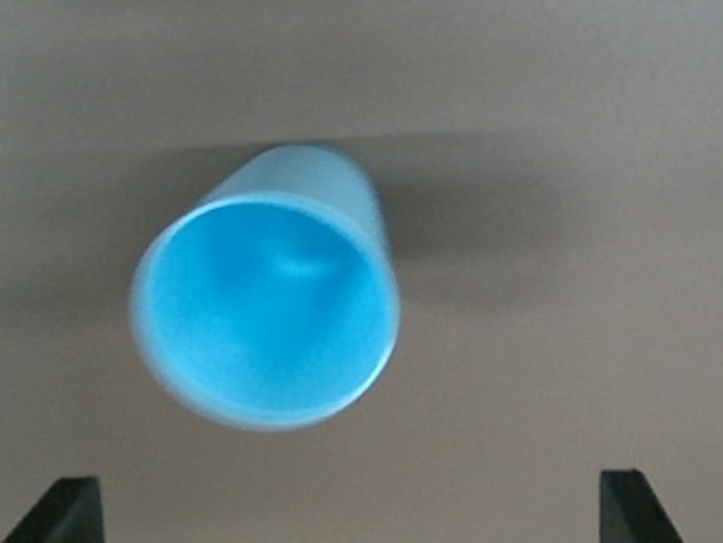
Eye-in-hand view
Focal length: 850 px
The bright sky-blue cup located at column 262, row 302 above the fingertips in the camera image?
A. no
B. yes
B
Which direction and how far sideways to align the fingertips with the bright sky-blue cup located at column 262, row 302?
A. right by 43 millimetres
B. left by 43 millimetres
B
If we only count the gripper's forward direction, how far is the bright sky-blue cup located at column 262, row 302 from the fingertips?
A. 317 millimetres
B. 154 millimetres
B
